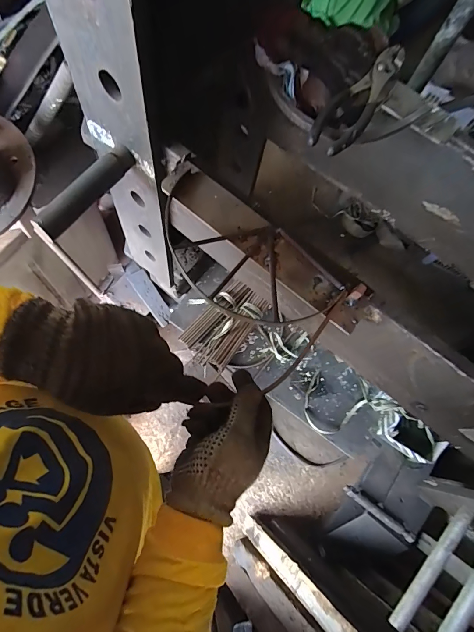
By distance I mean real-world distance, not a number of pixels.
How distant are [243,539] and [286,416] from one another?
45.6 cm

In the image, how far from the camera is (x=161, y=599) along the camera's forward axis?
0.251m

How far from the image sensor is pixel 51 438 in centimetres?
24.9

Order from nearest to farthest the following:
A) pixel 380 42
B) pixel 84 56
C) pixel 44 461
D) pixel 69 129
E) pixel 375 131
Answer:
pixel 44 461 → pixel 84 56 → pixel 375 131 → pixel 380 42 → pixel 69 129

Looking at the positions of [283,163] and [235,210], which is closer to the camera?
[235,210]

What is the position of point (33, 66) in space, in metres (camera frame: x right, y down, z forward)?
(-0.351, -0.419, 0.607)

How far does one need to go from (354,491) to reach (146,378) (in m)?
0.785

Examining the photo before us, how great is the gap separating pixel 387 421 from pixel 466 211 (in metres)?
0.538

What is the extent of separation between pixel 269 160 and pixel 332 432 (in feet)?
3.851

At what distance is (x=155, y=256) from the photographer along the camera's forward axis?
740 millimetres

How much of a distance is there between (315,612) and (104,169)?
101.2 centimetres

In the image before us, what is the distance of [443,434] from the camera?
1.769ft

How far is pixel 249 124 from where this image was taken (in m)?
0.729

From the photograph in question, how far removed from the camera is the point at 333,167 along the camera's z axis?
2.150 feet

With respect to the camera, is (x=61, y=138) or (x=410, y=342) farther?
(x=61, y=138)

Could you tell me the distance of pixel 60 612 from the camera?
17.1 cm

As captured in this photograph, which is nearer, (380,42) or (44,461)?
(44,461)

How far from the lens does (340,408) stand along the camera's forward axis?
936 millimetres

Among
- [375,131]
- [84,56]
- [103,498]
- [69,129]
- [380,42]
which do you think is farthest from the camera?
[69,129]

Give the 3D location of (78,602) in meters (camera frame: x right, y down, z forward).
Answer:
(-0.101, 0.183, 0.190)

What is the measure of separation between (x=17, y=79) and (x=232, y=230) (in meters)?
0.524

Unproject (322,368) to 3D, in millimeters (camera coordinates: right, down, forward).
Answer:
(232, 154, 967)

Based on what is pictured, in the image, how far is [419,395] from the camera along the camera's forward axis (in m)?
0.507
